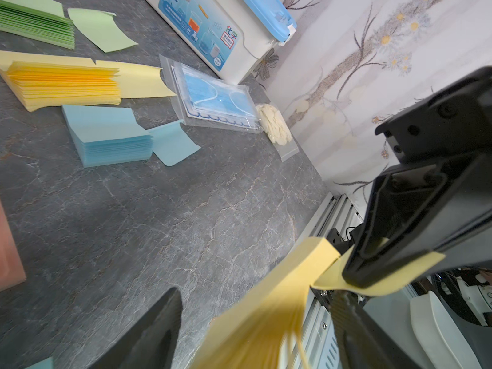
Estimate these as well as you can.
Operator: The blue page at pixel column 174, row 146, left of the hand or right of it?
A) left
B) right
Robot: A) left
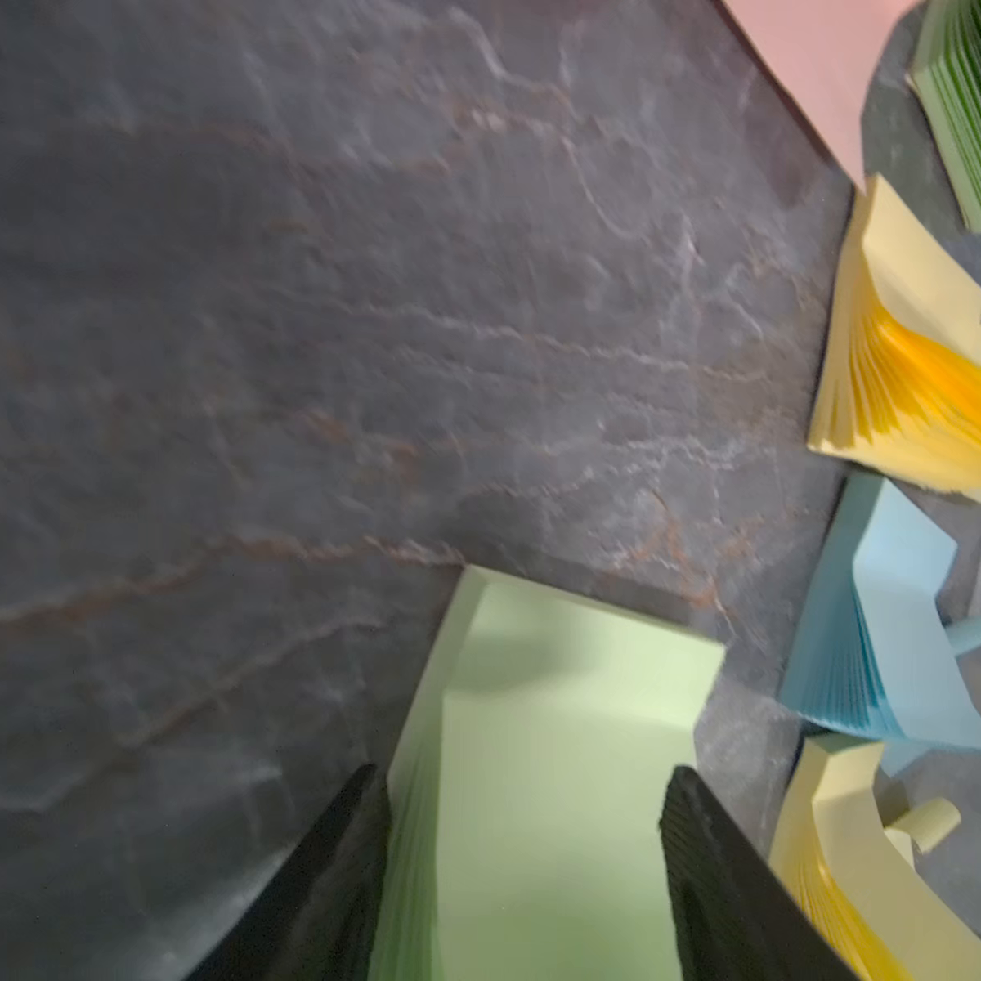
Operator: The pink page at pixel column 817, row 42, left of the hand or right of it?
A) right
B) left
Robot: A) right
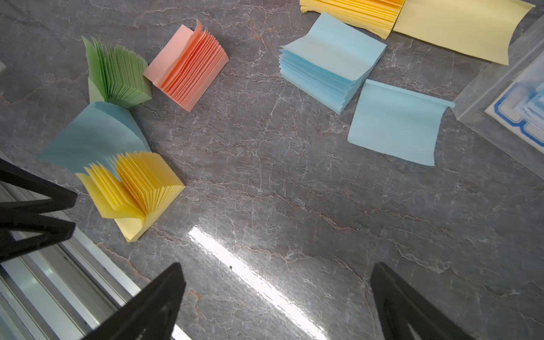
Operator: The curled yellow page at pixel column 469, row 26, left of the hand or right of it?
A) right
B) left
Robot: A) right
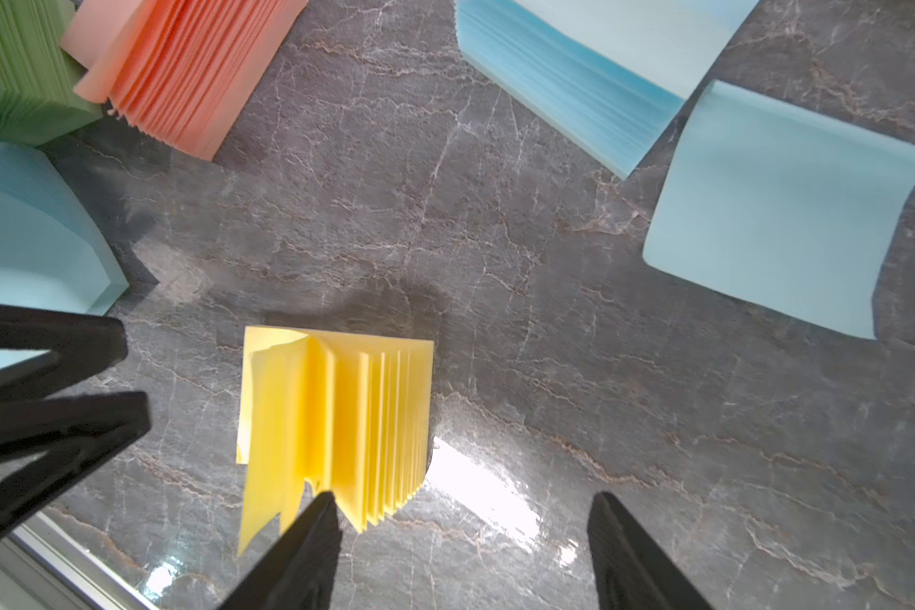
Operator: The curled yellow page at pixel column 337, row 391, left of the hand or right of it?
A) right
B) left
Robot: B) left
